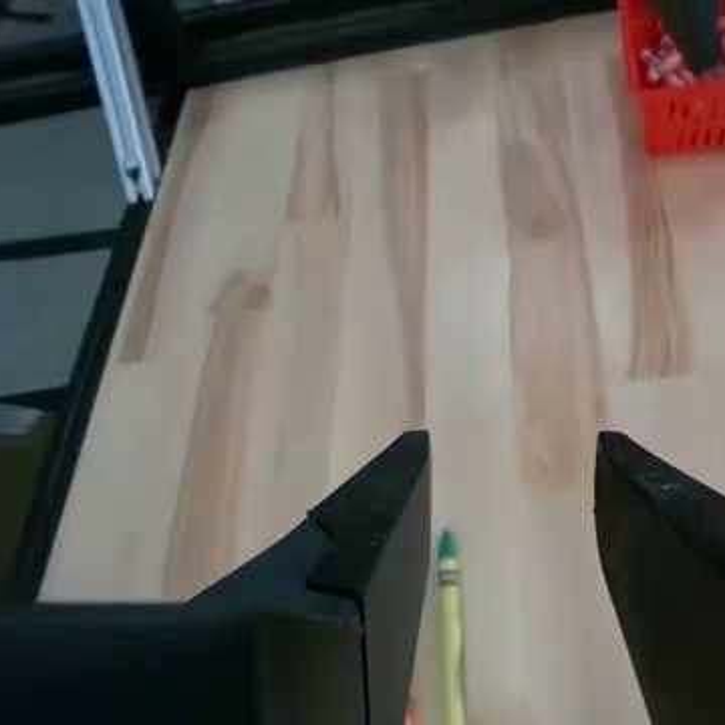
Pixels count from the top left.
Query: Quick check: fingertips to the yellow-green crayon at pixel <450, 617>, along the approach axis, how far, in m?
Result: About 0.116 m
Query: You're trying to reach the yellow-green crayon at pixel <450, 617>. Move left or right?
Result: Left
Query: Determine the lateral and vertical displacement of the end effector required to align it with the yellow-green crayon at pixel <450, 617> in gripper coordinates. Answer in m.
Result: Left by 0.015 m and down by 0.135 m
